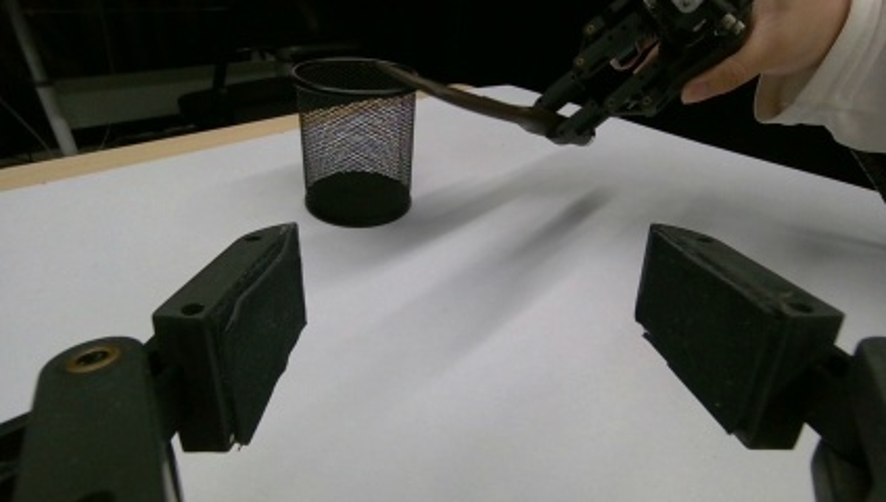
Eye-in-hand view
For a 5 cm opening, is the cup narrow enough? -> no
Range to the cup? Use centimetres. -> 28
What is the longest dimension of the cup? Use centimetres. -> 13
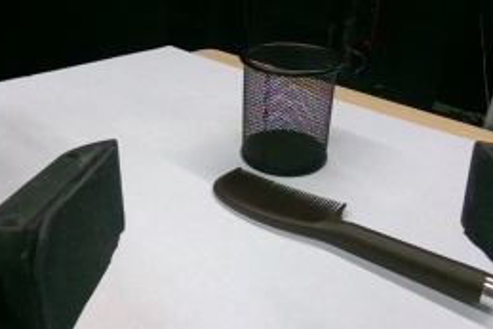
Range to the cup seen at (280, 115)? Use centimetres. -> 34
